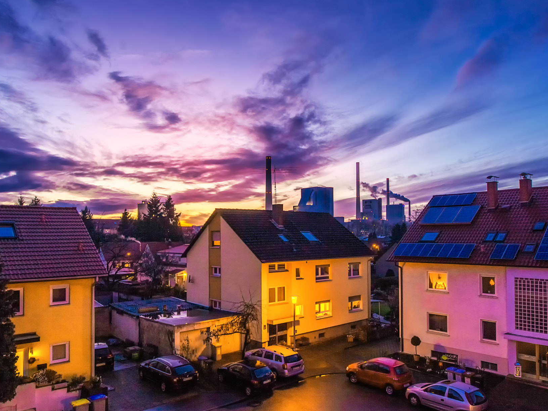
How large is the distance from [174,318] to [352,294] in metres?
13.9

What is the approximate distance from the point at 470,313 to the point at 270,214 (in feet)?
53.2

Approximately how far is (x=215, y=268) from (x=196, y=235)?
368cm

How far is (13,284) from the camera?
1785 centimetres

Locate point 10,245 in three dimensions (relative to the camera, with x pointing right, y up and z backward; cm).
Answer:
(-1240, -189, -1916)

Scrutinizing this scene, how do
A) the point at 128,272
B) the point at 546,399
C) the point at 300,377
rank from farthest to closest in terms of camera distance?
1. the point at 128,272
2. the point at 300,377
3. the point at 546,399

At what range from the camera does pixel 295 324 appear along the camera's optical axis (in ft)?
91.2

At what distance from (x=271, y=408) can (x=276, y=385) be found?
9.97 feet

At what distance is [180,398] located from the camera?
19122mm

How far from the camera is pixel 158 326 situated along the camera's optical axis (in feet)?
81.0

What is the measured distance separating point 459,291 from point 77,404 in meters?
19.6

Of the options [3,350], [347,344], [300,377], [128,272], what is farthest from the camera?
[128,272]

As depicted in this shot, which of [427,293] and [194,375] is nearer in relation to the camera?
[194,375]

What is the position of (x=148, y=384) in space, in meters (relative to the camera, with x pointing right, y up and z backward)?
(-6.46, -9.24, -20.88)

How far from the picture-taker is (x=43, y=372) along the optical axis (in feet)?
58.6

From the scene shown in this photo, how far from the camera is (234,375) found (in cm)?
2017

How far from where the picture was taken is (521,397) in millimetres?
18117

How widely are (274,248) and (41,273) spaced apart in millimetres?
14305

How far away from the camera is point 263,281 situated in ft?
86.0

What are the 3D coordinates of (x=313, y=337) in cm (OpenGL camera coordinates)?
(288, -954, -2871)

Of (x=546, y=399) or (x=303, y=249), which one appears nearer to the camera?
(x=546, y=399)

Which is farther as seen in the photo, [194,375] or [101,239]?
[101,239]

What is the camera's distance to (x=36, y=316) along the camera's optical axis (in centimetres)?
1831
